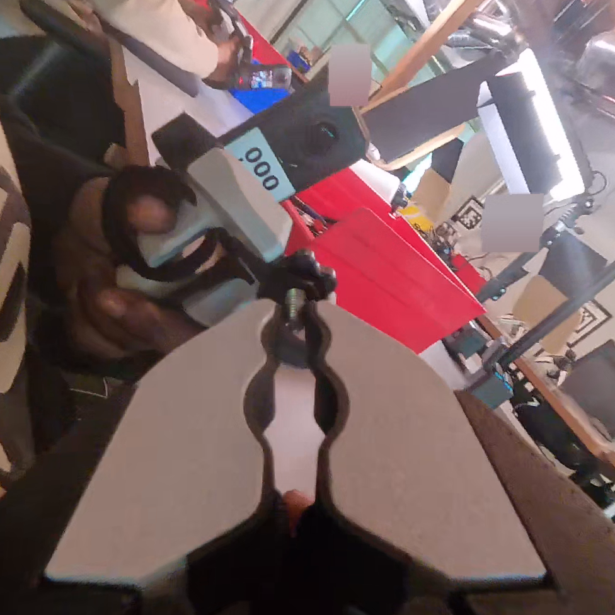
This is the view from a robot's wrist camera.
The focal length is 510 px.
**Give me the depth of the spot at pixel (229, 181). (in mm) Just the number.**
158

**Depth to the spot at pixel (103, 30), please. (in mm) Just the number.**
896

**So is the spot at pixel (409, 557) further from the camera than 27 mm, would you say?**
yes

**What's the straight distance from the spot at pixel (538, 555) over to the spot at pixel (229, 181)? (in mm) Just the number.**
129

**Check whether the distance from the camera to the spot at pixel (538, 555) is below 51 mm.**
no

